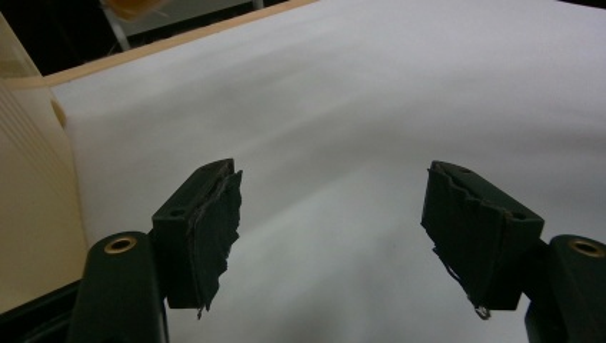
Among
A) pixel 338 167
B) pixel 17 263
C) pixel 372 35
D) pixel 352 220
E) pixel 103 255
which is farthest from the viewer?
pixel 372 35

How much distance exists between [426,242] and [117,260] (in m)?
0.172

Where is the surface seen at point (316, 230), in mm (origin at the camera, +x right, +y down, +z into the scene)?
(9, 38, 202)

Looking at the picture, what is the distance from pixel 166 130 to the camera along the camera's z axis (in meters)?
0.290

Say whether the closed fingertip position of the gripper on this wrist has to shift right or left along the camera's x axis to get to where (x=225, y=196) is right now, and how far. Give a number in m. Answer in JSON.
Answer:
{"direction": "left", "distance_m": 0.032}

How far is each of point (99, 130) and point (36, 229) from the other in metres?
0.170

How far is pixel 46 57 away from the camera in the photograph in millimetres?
1401

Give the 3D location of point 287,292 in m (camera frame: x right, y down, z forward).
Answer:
(-0.009, 0.068, 0.175)

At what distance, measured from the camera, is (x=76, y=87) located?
0.364 meters

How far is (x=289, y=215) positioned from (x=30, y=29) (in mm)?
1726

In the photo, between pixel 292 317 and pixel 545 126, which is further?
pixel 545 126

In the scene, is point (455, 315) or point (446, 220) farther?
point (455, 315)

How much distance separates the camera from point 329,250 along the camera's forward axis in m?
0.191

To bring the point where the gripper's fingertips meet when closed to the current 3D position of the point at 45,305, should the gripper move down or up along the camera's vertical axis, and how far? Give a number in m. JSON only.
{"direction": "down", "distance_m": 0.019}

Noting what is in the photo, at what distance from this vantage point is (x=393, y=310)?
6.44 inches

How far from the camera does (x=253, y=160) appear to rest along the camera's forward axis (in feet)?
0.830

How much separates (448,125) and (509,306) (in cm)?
21.9

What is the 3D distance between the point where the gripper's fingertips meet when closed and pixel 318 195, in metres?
0.109

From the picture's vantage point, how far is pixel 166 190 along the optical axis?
9.31 inches

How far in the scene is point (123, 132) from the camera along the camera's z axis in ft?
0.964

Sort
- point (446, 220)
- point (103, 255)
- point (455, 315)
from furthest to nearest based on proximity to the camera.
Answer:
point (455, 315) > point (446, 220) > point (103, 255)

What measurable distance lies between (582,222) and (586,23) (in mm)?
334

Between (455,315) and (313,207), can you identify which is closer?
(455,315)

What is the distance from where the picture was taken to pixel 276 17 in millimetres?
474

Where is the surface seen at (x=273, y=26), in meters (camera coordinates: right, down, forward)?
(-0.043, -0.212, 0.451)

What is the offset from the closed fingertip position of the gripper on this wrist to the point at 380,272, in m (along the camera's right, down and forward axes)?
(0.035, 0.051, 0.065)

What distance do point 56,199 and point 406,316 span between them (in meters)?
0.222
